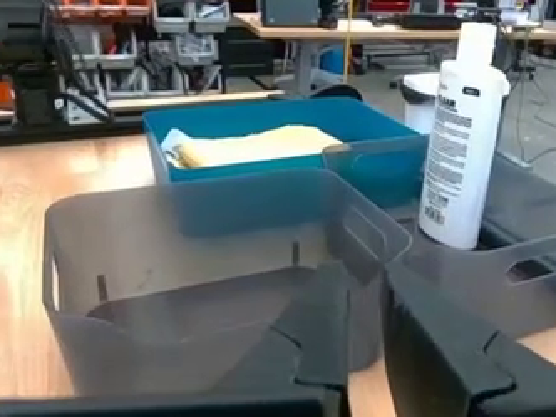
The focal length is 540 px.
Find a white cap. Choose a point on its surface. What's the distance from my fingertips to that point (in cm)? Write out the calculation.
Where the fingertips would meet: pixel (372, 286), depth ≈ 10.9 cm
White cap: pixel (478, 36), depth ≈ 41.0 cm
Ahead = object depth − fingertip depth = 41.0 − 10.9 = 30.1 cm
Right of the fingertips ≈ 11.0 cm
Down from the fingertips ≈ -13.8 cm
Distance = √(ahead² + right² + down²) = √(30.1² + 11.0² + (-13.8)²) = 34.9 cm
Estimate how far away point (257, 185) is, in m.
0.393
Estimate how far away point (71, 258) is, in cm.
34.0
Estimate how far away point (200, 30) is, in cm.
229.8
